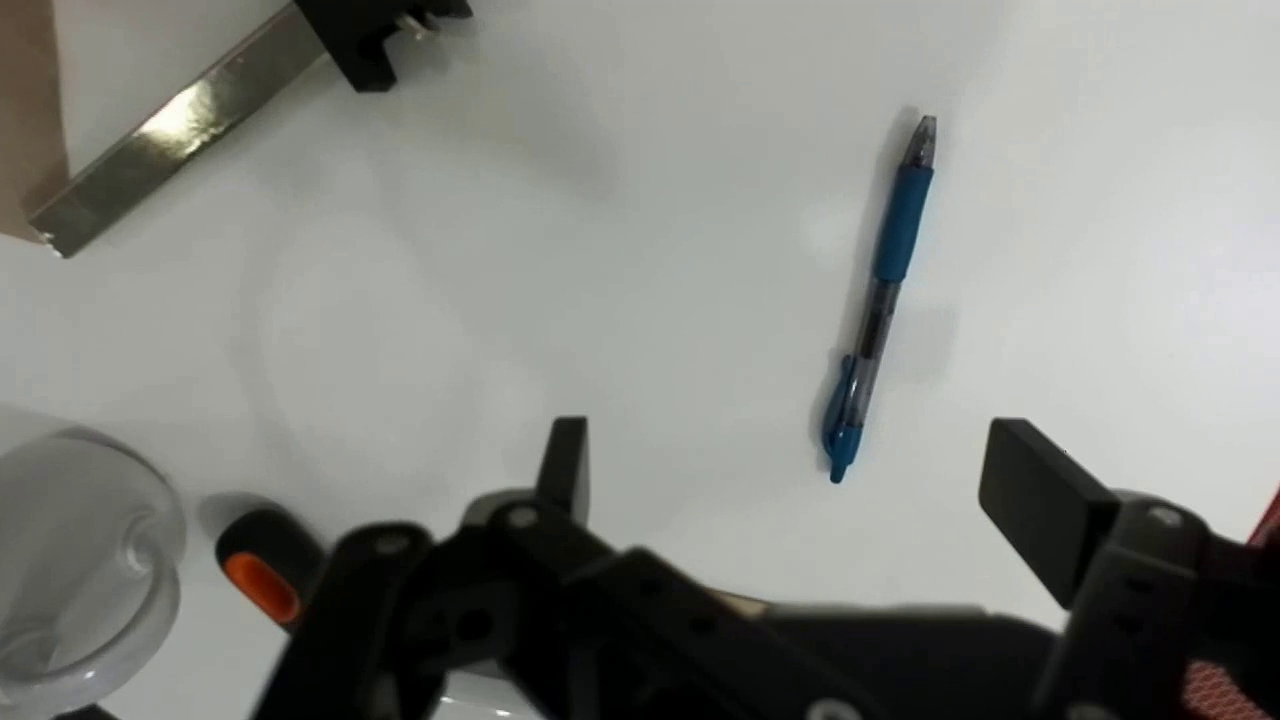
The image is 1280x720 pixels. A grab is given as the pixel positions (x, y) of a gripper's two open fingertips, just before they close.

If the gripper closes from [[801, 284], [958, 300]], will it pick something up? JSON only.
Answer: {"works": true}

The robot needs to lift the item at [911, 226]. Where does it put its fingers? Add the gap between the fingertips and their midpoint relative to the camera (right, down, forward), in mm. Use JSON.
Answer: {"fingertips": [[802, 304], [946, 332]], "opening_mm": 55, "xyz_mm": [84, -16, 269]}

